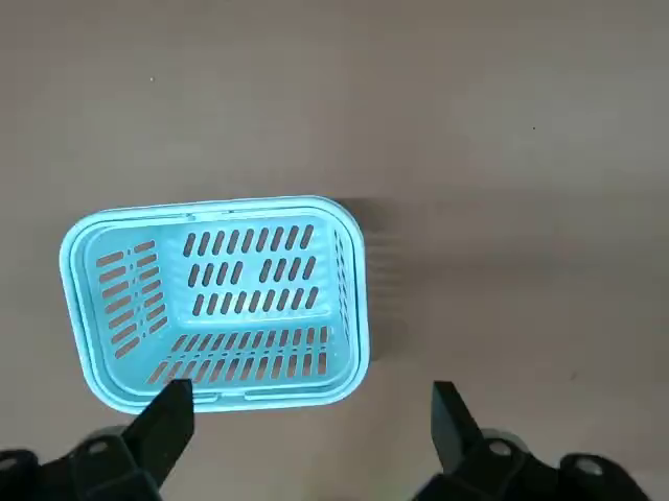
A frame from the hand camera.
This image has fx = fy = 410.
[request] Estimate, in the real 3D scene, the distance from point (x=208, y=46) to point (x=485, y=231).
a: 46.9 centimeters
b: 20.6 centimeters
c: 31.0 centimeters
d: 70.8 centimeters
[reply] a
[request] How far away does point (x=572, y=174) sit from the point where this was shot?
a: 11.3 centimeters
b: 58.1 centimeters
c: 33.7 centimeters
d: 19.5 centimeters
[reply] b
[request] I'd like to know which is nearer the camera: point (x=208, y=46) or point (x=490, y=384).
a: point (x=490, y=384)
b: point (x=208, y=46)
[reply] b
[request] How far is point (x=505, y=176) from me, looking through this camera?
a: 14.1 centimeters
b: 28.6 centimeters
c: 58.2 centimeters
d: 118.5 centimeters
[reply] c
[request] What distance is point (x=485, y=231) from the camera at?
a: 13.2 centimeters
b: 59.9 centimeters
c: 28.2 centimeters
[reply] b
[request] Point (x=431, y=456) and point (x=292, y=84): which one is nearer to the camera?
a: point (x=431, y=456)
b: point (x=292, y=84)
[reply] b
